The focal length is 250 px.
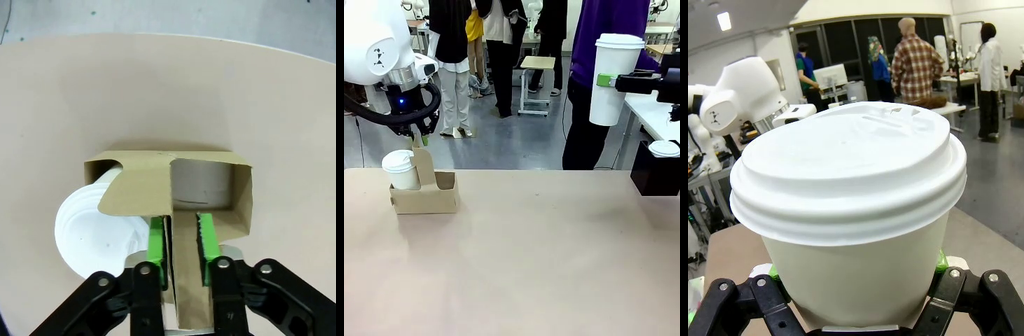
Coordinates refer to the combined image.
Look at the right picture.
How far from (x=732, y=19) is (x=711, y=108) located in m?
4.55

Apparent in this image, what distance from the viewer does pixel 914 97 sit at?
2.47 m

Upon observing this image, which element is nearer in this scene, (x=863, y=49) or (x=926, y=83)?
(x=926, y=83)

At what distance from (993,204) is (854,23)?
557.2 cm

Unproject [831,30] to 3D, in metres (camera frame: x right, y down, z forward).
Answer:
(-0.587, -3.400, 5.709)

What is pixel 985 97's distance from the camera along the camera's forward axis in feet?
10.73

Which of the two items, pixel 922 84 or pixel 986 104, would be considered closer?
pixel 922 84

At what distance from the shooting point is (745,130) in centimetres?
221.5

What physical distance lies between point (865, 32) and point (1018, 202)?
5.61 m

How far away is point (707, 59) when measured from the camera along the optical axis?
4.96 m

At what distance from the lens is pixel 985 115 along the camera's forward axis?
11.138ft

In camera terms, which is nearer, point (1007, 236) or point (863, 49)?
point (1007, 236)

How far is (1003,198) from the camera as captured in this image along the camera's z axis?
219.8cm

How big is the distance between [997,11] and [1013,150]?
4143 millimetres

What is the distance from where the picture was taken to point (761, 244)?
78.3 cm

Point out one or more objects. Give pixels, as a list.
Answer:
- cup (846, 210)

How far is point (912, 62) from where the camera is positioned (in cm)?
230.4

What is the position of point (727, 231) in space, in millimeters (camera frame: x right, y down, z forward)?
(-489, 244, 871)
